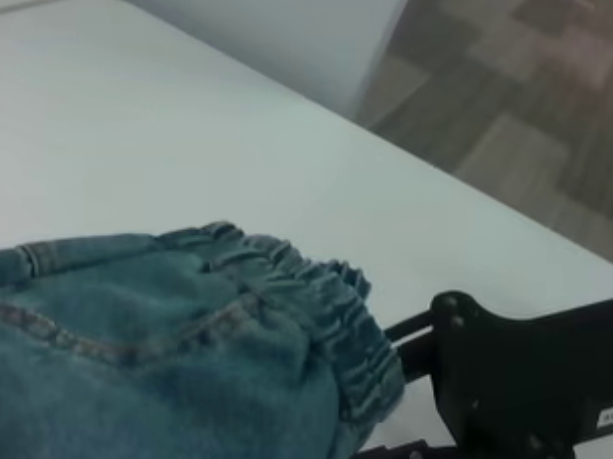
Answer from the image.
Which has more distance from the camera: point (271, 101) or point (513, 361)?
Looks like point (271, 101).
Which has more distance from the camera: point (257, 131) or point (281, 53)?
Looks like point (281, 53).
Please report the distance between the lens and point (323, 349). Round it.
About 0.44 m.
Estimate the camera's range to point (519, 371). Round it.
Around 0.45 m.
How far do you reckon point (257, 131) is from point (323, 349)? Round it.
Looks like 0.33 m.
